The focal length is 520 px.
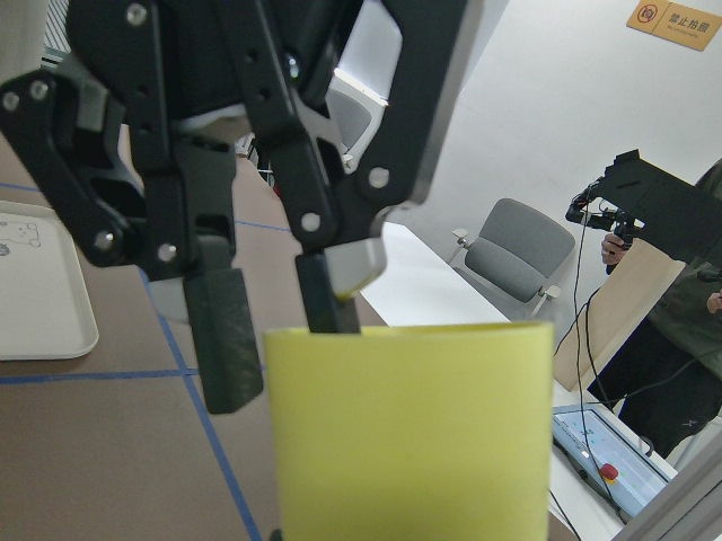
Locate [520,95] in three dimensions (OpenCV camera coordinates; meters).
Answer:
(0.880, -0.966, 2.901)

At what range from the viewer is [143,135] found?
136 mm

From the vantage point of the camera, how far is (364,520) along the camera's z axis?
0.12 metres

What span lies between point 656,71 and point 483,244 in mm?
1110

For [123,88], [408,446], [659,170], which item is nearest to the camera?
[408,446]

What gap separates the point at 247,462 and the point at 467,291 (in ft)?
3.73

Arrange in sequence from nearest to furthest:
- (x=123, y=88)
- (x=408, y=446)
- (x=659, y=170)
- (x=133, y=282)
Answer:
(x=408, y=446) < (x=123, y=88) < (x=133, y=282) < (x=659, y=170)

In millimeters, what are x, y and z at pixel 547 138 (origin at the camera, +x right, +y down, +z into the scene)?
(987, -697, 2778)

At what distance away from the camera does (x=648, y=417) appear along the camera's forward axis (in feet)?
4.98

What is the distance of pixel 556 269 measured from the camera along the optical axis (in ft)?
8.61

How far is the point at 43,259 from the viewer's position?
0.66 metres

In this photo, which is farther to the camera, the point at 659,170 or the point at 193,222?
the point at 659,170

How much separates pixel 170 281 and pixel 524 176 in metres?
2.93

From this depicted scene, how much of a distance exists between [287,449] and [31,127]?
110 mm

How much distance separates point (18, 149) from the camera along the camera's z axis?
0.14 metres

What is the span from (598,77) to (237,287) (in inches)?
113.33

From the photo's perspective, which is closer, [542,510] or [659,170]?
[542,510]

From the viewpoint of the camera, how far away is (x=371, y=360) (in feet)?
0.36

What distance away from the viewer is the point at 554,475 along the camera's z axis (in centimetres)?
95.4

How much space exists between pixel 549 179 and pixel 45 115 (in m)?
2.87

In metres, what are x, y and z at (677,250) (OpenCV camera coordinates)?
(0.691, -0.039, 1.142)

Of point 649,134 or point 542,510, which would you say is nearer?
point 542,510

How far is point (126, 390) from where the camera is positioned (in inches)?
21.39
